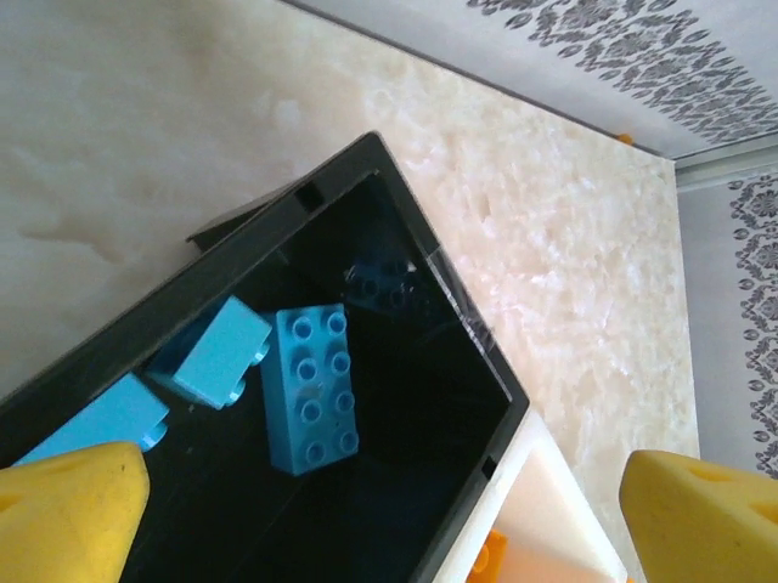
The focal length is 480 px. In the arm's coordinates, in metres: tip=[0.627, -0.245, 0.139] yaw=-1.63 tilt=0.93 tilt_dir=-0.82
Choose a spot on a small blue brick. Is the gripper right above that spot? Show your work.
Small blue brick: pixel (203, 363)
Where the gripper would land: (180, 423)
Gap right in the image ≈ -0.006 m (measured parallel to the ground, though from here the point appears right of the landing spot)
Gap up in the image ≈ 0.021 m
Image right, in the arm's axes = (cos(yaw), sin(yaw)) = (cos(-1.63), sin(-1.63)) = (-0.059, -0.998)
Image up, in the arm's axes = (-sin(yaw), cos(yaw)) = (0.998, -0.059)
Move = gap right × image right + gap up × image up = -0.006 × (-0.059, -0.998) + 0.021 × (0.998, -0.059) = (0.021, 0.005) m
New position = tip + move = (0.627, -0.245) + (0.021, 0.005) = (0.648, -0.240) m
Length of the move = √(0.021² + 0.005²) = 0.022 m
Lined up (within 0.02 m)? 0.022 ≥ 0.02, so no
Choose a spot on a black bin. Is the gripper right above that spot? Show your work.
Black bin: pixel (347, 237)
Where the gripper would land: (180, 423)
Gap right in the image ≈ 0.036 m
Gap up in the image ≈ 0.066 m
Image right, in the arm's axes = (cos(yaw), sin(yaw)) = (cos(-1.63), sin(-1.63)) = (-0.059, -0.998)
Image up, in the arm's axes = (-sin(yaw), cos(yaw)) = (0.998, -0.059)
Move = gap right × image right + gap up × image up = 0.036 × (-0.059, -0.998) + 0.066 × (0.998, -0.059) = (0.064, -0.040) m
New position = tip + move = (0.627, -0.245) + (0.064, -0.040) = (0.691, -0.285) m
Length of the move = √(0.064² + (-0.040)²) = 0.075 m
Lined up (within 0.02 m)? 0.075 ≥ 0.02, so no
